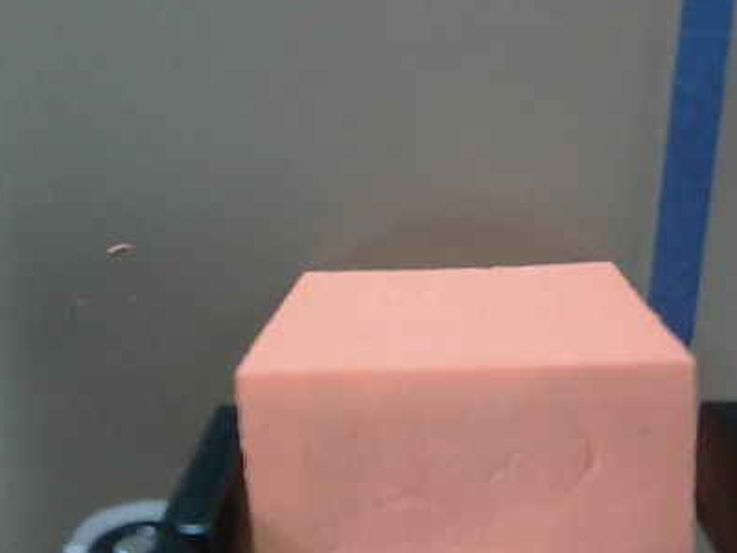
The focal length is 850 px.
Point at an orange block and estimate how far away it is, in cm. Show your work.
Position in the image: (468, 439)
Edge pixels: (247, 469), (691, 469)
Apparent size = 691 − 247 = 444 px
Real size ≈ 6.2 cm
Distance = focal length × real size ÷ apparent size = 850 × 6.2 ÷ 444 = 11.9 cm
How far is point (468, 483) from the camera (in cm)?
11.9
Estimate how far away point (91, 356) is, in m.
0.177
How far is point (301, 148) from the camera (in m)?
0.171
